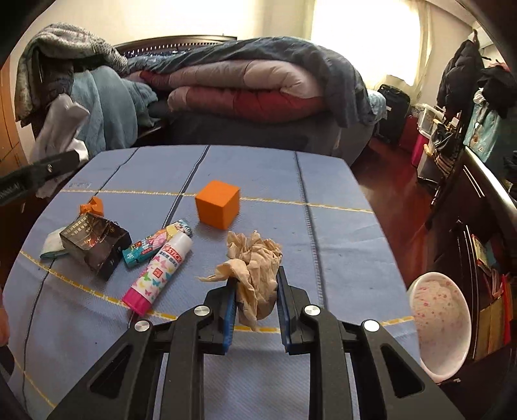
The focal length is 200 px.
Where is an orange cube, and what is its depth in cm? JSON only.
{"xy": [218, 204], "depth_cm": 19.1}
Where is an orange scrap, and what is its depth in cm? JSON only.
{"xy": [94, 205], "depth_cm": 20.1}
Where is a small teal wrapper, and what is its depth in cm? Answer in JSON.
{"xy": [155, 242], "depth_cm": 18.4}
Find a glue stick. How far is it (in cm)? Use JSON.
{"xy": [162, 268], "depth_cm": 15.3}
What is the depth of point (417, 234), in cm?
94.7
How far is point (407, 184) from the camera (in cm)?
134.9
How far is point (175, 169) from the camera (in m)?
0.298
